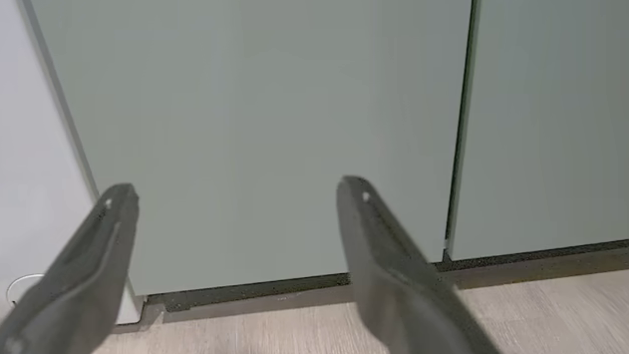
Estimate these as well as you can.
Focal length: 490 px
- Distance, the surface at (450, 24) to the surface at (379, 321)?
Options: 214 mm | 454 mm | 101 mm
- 454 mm
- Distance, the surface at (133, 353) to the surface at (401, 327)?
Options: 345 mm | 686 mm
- 686 mm
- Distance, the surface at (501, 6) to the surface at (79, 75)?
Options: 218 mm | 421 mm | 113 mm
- 421 mm
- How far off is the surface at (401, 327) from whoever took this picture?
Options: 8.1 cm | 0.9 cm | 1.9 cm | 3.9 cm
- 8.1 cm
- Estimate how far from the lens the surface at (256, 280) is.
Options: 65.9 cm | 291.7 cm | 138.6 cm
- 65.9 cm
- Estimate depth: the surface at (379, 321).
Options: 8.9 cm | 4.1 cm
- 8.9 cm
